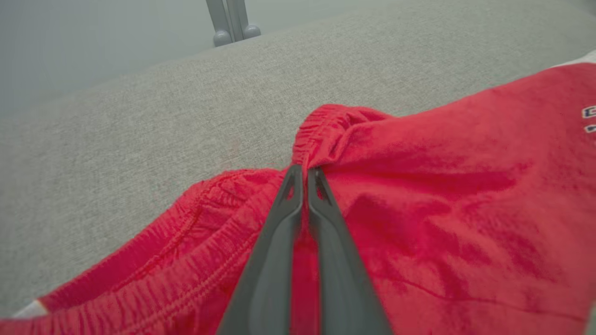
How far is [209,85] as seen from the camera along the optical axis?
20.1 centimetres

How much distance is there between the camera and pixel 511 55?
0.23 meters

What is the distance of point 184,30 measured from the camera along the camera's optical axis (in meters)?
0.47

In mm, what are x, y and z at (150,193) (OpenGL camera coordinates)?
(-92, -21, -139)

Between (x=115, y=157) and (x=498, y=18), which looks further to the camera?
(x=498, y=18)

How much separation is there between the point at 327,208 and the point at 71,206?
0.16 metres

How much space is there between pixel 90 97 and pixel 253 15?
1.355 feet

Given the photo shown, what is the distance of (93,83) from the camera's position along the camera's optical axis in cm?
44.9

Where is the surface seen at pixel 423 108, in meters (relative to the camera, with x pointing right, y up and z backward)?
(0.100, 0.041, -0.179)

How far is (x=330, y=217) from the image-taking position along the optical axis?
7.3 centimetres

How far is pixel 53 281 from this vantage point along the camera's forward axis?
11.1 cm

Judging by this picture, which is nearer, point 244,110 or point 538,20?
point 244,110

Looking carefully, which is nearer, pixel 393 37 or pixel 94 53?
pixel 393 37

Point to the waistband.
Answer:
(321,126)

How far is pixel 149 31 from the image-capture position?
43.6 centimetres

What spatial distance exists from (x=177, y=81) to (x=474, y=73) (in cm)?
27.6

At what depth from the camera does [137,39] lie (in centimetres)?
43.5

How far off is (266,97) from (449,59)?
18.3cm
